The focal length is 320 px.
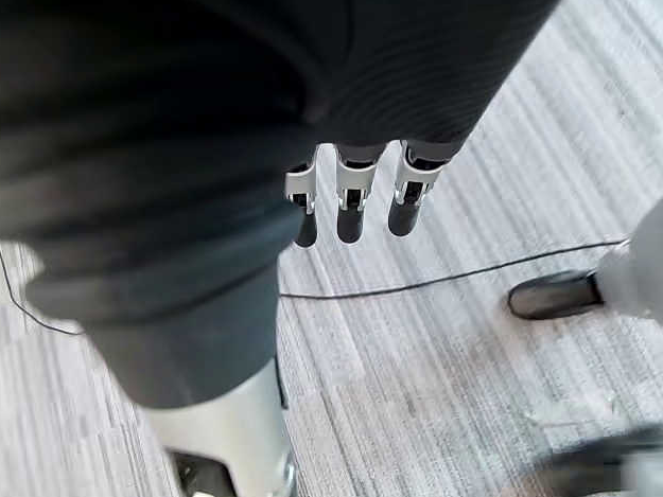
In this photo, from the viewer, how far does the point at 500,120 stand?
538 millimetres

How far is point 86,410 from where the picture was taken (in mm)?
891

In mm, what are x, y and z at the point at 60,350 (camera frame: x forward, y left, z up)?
(947, 823, -310)

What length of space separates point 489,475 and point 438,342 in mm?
216

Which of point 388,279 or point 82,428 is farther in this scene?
point 82,428

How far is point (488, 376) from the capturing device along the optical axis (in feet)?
1.683

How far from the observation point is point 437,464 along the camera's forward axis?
52.5cm

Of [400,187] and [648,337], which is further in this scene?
[648,337]

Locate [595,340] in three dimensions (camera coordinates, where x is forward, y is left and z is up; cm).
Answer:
(47.3, -38.4, -13.5)

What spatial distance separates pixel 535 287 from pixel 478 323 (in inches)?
3.85

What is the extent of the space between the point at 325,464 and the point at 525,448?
13.39 inches

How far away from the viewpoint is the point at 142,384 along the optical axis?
2.34 inches

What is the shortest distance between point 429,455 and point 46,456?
122.3cm

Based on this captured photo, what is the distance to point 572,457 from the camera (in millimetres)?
466

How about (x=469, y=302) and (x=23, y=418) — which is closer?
(x=469, y=302)

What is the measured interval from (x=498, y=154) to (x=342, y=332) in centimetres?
39.9

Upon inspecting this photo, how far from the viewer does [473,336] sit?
524mm

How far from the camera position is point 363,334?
57.9cm

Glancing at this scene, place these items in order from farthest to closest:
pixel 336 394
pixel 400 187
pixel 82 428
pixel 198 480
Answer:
pixel 82 428
pixel 336 394
pixel 400 187
pixel 198 480

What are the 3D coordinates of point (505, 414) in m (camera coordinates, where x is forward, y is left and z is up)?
(0.500, -0.272, -0.261)

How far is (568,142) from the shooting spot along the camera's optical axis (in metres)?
0.505

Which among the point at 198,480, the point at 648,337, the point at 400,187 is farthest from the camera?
the point at 648,337

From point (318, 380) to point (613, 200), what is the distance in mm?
552
